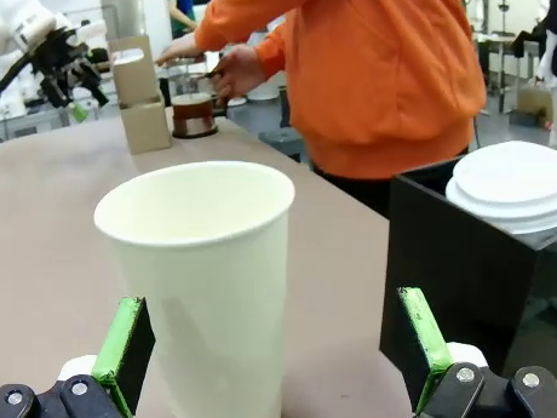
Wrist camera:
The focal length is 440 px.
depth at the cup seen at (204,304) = 0.168 metres
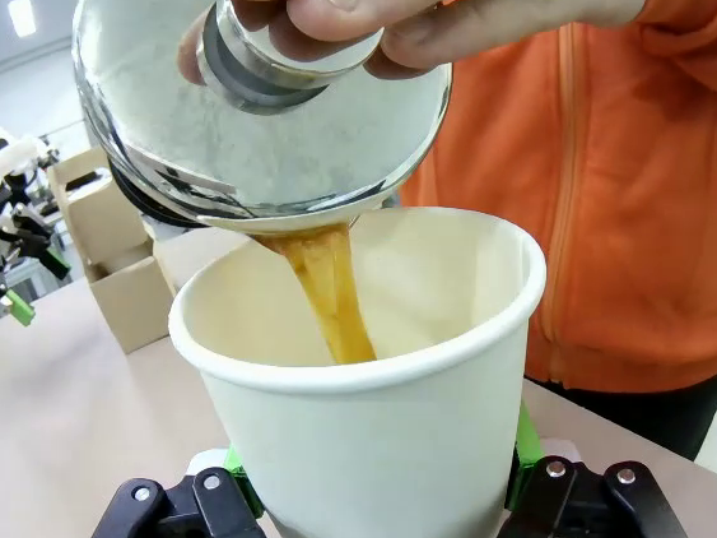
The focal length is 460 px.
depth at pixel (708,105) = 0.202 metres
